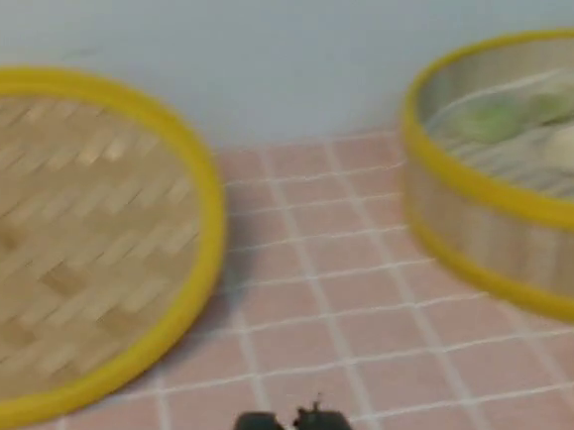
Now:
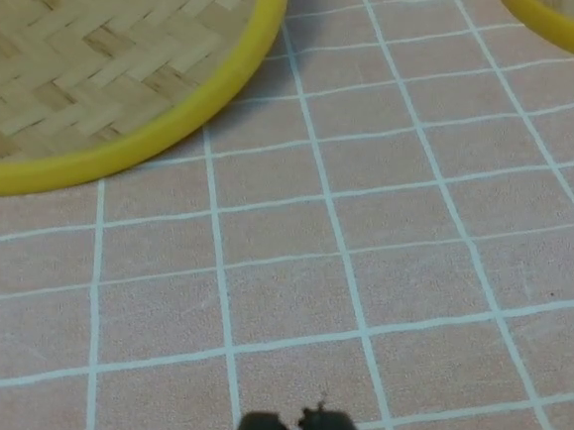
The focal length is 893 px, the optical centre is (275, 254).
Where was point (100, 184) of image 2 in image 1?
[61, 422]
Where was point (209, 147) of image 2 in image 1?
[161, 382]
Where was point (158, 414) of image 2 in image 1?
out of view
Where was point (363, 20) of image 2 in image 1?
[296, 254]
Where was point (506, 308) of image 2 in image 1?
out of view
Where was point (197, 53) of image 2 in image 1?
[151, 294]
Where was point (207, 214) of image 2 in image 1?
out of view
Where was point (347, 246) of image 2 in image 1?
out of view
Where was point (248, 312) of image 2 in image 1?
out of view
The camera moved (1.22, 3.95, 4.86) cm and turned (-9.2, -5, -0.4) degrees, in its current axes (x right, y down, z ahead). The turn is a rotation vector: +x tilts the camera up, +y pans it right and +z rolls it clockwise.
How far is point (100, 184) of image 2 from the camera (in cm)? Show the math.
In image 1: (61, 422)
Lens distortion: small
With the camera's turn undone = (61, 422) rotated by (9.2, 5, 0.4) degrees = (144, 274)
Shift in y = 274 - 184 = 90 px
Pixels from centre = 274 - 254 = 20 px
Depth = (focal length × move down - pixels from centre × move ahead) / shift = (893 × 3.95 - 20 × 4.86) / 90 = (3527.35 - 97.2) / 90 = 3430.15 / 90 = 38.1 cm
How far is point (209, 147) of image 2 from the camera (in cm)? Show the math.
In image 1: (161, 382)
Lens distortion: small
With the camera's turn undone = (161, 382) rotated by (9.2, 5, 0.4) degrees = (240, 237)
Shift in y = 237 - 147 = 90 px
Pixels from centre = 237 - 254 = -17 px
Depth = (focal length × move down - pixels from centre × move ahead) / shift = (893 × 3.95 - (-17) × 4.86) / 90 = (3527.35 - (-82.62)) / 90 = 3609.97 / 90 = 40.1 cm
